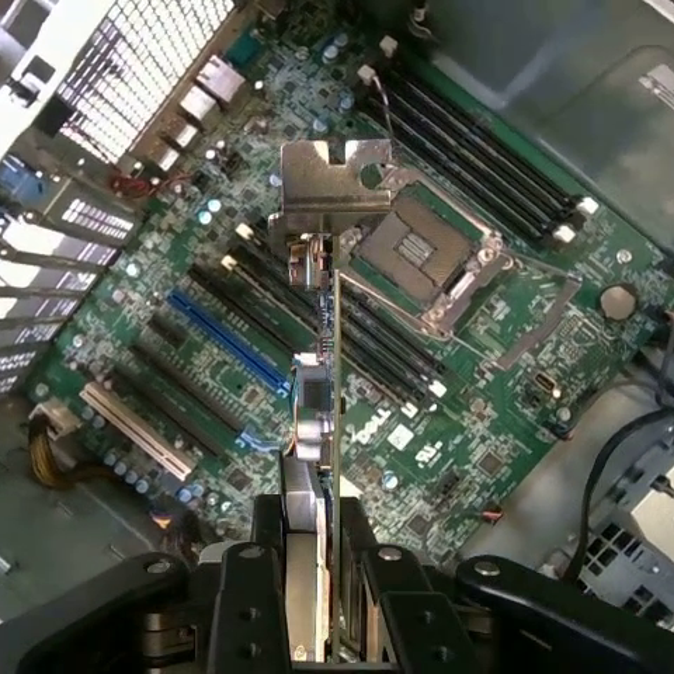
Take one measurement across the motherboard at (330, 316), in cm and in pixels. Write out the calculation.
Real span ≈ 28.8 cm
Endpoints: (163, 185), (528, 472)
Apparent span = √((528 - 163)² + (472 - 185)²) = 464 px
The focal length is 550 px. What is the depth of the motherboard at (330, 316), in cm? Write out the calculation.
Distance = focal length · real span / apparent span = 550 · 28.8 / 464 = 34.1 cm
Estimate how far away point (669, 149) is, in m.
0.251
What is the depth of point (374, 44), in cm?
32.9
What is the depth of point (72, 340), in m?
0.360
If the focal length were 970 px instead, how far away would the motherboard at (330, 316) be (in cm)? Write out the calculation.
Distance = focal length · real span / apparent span = 970 · 28.8 / 464 = 60.2 cm
